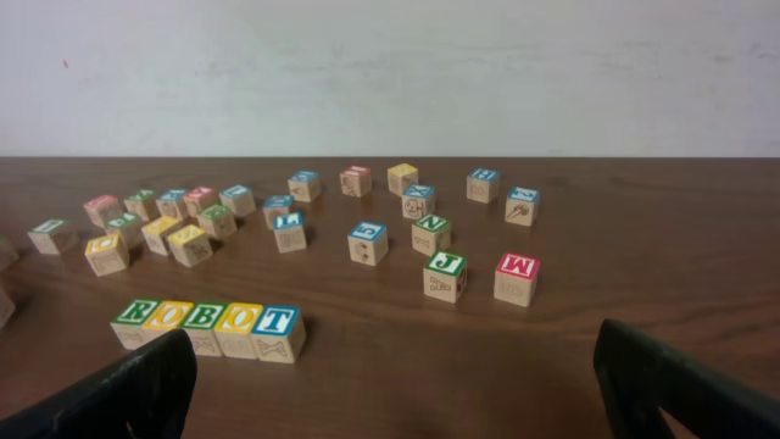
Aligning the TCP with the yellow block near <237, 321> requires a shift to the left.
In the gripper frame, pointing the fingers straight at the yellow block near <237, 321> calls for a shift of 11.6 centimeters left and 12.7 centimeters down.
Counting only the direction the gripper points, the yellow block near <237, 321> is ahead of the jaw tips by 17.0 centimeters.
